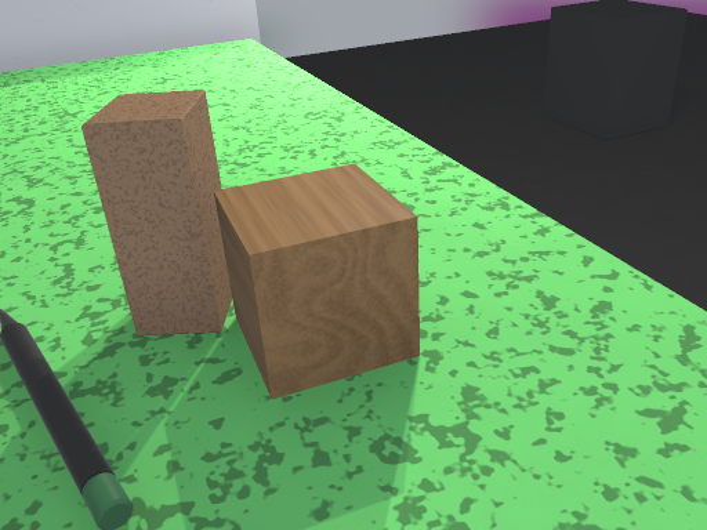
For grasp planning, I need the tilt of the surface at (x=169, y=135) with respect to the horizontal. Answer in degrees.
90°
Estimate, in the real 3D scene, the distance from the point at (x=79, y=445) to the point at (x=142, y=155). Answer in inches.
4 inches
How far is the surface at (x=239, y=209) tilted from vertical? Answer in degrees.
90°
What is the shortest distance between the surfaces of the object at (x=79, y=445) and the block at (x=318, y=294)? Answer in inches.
2 inches
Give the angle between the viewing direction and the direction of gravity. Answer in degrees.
61°
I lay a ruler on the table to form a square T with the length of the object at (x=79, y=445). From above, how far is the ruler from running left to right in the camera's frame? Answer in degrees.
35°
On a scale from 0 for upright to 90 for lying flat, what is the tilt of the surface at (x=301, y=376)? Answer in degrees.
0°
